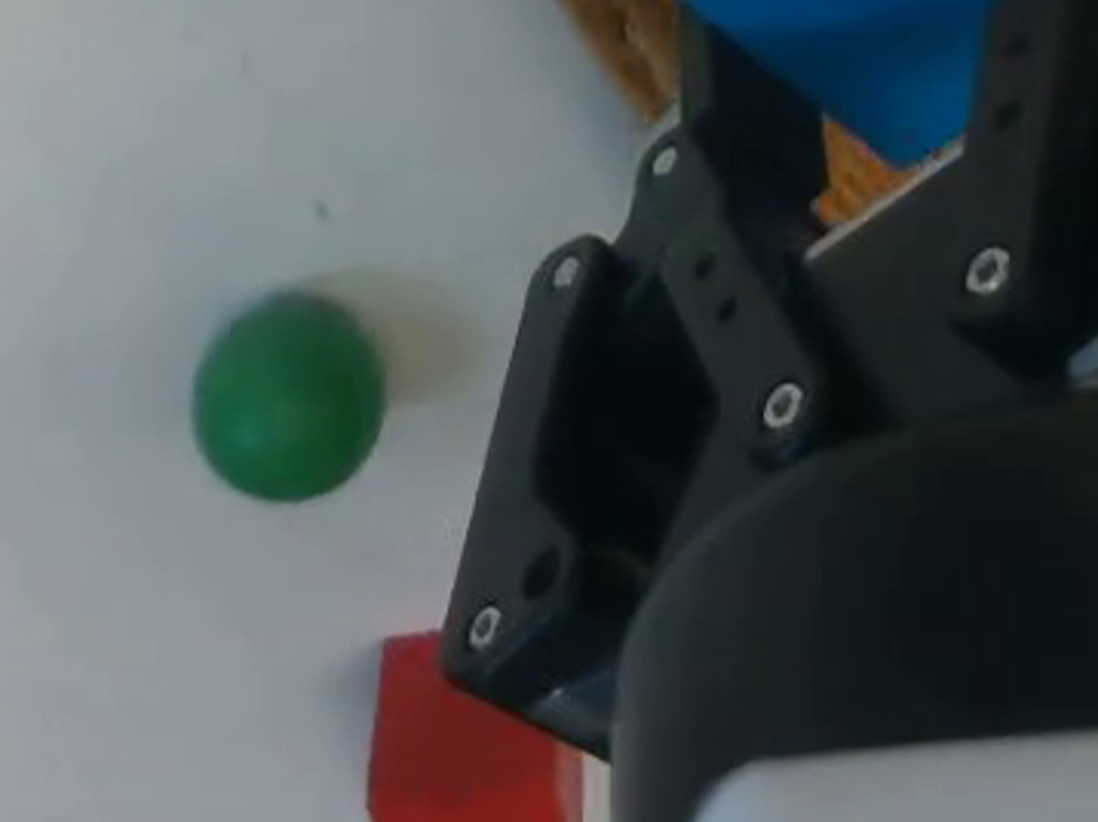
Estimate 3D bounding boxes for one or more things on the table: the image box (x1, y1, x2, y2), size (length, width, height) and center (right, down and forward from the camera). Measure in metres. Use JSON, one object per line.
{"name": "green ball", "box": [193, 294, 386, 503], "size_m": [0.039, 0.029, 0.042], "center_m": [-0.056, -0.009, 0.426]}

